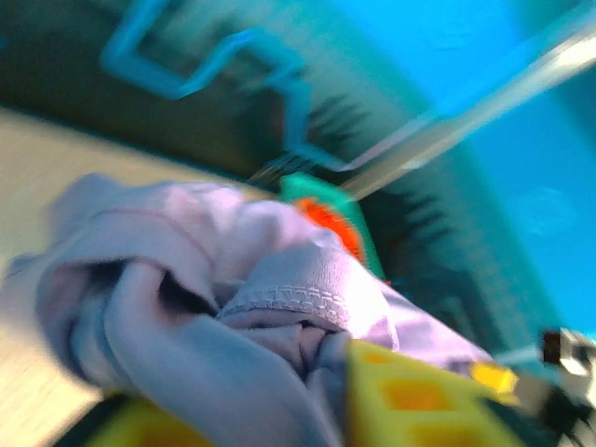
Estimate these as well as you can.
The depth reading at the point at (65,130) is 546 mm.
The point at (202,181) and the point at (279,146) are 175 mm apart.
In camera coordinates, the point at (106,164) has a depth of 573 mm.
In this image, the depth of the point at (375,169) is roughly 942 mm.
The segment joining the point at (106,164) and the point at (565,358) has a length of 658 mm.
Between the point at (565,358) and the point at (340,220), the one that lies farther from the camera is the point at (340,220).
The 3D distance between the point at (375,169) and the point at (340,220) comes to 189 mm.
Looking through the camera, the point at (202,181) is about 724 mm away.
